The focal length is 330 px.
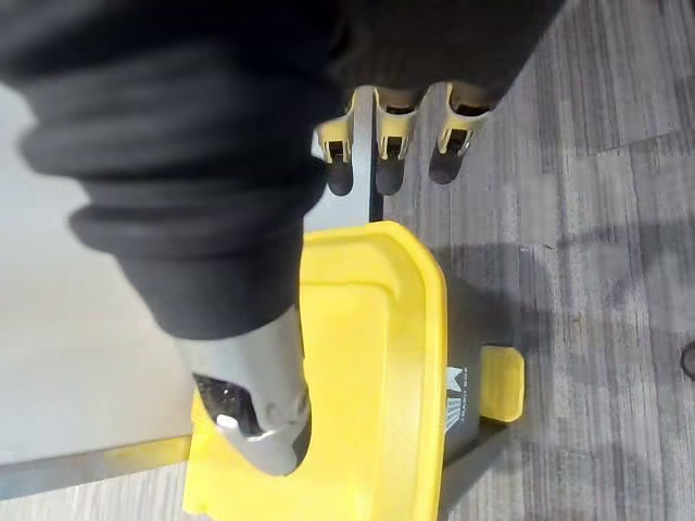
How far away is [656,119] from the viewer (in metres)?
0.524

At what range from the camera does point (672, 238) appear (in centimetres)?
48.5

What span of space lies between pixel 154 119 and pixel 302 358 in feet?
0.173

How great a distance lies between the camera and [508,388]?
0.545 meters

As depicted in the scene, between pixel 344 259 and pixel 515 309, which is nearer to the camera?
pixel 344 259

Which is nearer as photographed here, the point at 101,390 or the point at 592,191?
the point at 101,390

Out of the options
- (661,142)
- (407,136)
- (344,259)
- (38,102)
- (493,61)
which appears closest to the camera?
(38,102)

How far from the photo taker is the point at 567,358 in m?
0.536

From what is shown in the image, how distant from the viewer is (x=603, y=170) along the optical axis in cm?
56.0

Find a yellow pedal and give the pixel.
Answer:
(498, 385)

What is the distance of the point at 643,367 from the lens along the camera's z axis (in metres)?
0.476

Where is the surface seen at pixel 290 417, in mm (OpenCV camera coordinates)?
(-11, 32, 72)

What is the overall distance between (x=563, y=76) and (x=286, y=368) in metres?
0.817

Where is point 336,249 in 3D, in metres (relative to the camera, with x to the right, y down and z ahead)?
(-0.003, -0.021, 0.335)

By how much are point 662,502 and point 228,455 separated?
577mm

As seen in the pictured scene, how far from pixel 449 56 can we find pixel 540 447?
2.126ft

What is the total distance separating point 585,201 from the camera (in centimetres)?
56.8

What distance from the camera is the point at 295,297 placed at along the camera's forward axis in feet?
0.214
